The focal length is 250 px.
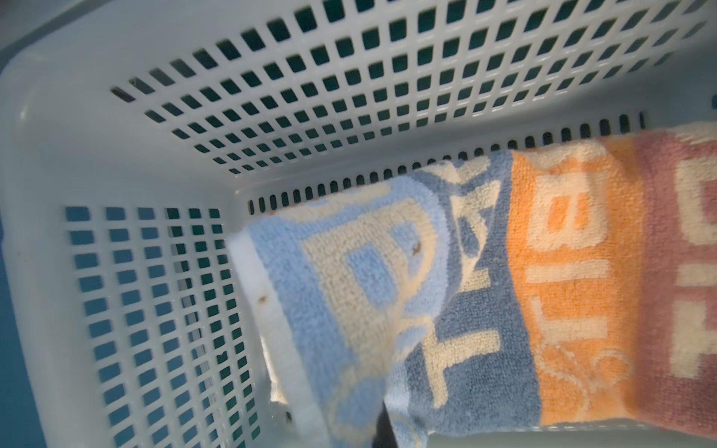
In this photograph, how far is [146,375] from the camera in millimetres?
136

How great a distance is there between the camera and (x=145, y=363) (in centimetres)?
13.6

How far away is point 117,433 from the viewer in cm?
12.3

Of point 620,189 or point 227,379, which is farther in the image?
point 227,379

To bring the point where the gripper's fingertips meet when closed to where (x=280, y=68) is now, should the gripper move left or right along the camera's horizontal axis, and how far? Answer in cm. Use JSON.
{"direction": "left", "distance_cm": 3.0}

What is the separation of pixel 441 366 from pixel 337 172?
0.425ft

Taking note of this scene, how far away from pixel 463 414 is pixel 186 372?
0.17 m

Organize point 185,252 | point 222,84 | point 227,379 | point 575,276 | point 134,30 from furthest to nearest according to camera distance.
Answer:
point 227,379
point 185,252
point 575,276
point 222,84
point 134,30

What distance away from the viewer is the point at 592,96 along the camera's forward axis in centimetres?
13.6

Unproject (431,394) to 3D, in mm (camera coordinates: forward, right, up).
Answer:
(139, 43, -84)

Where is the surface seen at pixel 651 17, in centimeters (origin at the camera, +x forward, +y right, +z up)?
(10.0, 11.8, 8.0)

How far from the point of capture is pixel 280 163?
17.4cm

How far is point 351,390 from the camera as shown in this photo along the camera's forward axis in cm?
6.8

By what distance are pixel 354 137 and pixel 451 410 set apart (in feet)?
0.52

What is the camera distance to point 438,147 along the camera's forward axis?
6.31 inches

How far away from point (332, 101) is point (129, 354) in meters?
0.16

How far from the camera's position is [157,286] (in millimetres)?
145

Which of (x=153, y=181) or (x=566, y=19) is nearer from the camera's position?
(x=566, y=19)

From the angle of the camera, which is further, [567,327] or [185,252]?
[185,252]

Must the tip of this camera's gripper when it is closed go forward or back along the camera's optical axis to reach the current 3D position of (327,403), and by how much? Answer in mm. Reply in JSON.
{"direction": "back", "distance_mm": 29}

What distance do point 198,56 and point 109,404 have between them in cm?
15.6

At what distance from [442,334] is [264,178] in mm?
154

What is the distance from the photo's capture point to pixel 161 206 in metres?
0.15

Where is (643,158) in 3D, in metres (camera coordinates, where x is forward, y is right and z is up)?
(0.123, 0.142, 0.034)

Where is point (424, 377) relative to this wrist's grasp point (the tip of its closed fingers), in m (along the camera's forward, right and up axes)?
(0.045, 0.039, -0.025)

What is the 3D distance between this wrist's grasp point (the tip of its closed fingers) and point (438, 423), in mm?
84

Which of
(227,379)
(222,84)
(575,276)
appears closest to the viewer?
(222,84)
